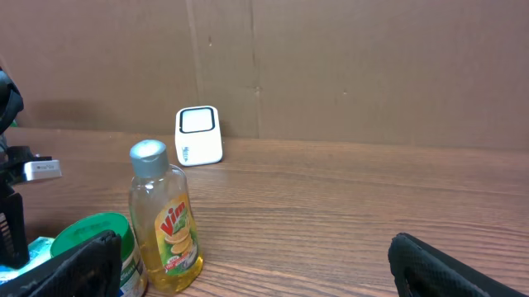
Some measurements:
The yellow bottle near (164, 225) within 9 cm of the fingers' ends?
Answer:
no
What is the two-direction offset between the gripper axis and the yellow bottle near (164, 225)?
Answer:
left by 9.3 cm / down by 10.0 cm
